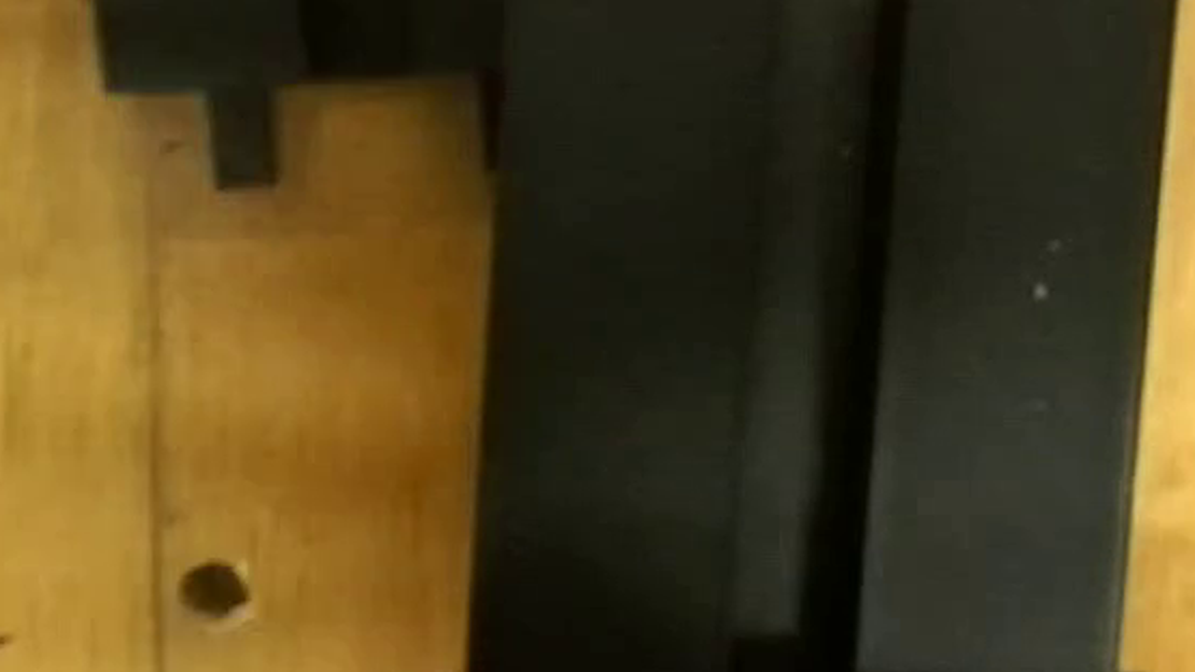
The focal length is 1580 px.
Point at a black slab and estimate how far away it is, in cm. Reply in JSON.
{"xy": [1006, 298], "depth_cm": 14.7}
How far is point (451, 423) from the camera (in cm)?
21.7
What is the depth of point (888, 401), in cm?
14.7
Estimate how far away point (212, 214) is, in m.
0.21
